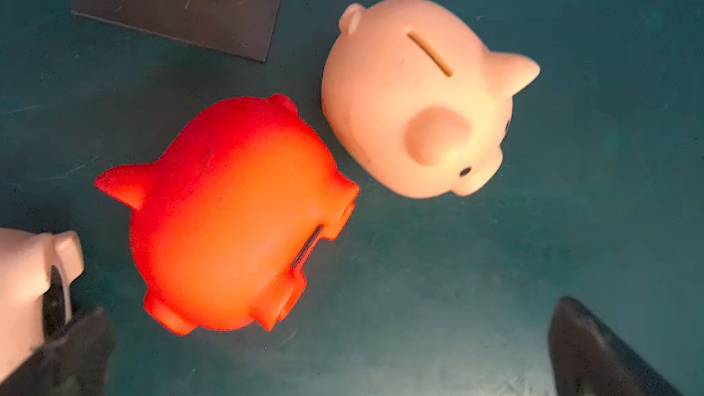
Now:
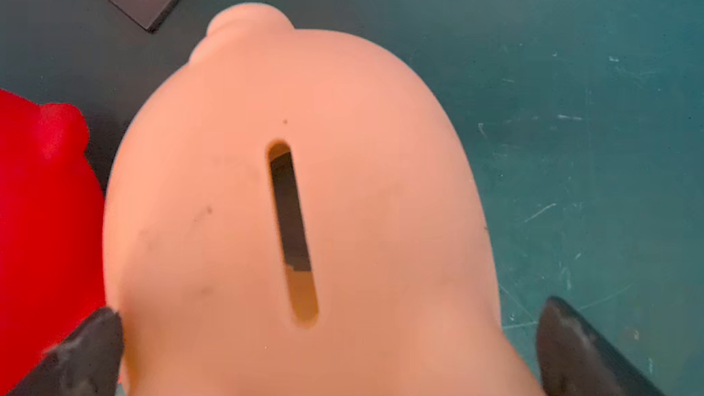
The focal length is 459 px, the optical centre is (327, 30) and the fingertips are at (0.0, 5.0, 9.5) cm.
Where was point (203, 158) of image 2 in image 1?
[383, 47]
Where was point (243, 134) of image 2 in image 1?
[390, 35]
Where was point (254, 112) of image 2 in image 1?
[393, 28]
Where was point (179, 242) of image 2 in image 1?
[397, 77]
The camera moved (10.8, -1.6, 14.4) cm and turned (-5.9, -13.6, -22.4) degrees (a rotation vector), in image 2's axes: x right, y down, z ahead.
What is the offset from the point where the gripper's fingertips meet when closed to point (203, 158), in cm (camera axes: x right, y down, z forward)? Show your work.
Same point in image 1: (383, 47)
Lens distortion: small
With the camera's turn undone = (383, 47) rotated by (5.9, 13.6, 22.4) degrees = (494, 43)
Shift in x = 494 − 203 = 291 px
Pixels from centre = 494 − 327 = 167 px
Depth = (focal length × move right − pixels from centre × move ahead) / shift = (459 × 10.8 − 167 × 14.4) / 291 = (4957.2 − 2404.8) / 291 = 2552.4 / 291 = 8.8 cm
Right of the camera ≈ -2.4 cm
Down from the camera ≈ 2.3 cm
Offset = (right, down, depth) − fingertips = (-2.4, 2.3, 8.8) − (0.0, 5.0, 9.5) = (-2.4, -2.7, -0.7) cm
If I closed now, would that point be between the fingertips? no
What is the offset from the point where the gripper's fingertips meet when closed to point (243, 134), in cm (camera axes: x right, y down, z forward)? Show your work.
Same point in image 1: (390, 35)
Lens distortion: small
With the camera's turn undone = (390, 35) rotated by (5.9, 13.6, 22.4) degrees = (507, 35)
Shift in x = 507 − 243 = 264 px
Pixels from centre = 507 − 327 = 180 px
Depth = (focal length × move right − pixels from centre × move ahead) / shift = (459 × 10.8 − 180 × 14.4) / 264 = (4957.2 − 2592) / 264 = 2365.2 / 264 = 9.0 cm
Right of the camera = (x − centre x) × depth / focal length = (243 − 327) × 9.0 / 459 = -1.6 cm
Down from the camera = (y − centre y) × depth / focal length = (134 − 30) × 9.0 / 459 = 2.0 cm
Offset = (right, down, depth) − fingertips = (-1.6, 2.0, 9.0) − (0.0, 5.0, 9.5) = (-1.6, -3.0, -0.5) cm
If I closed now, would that point be between the fingertips? no
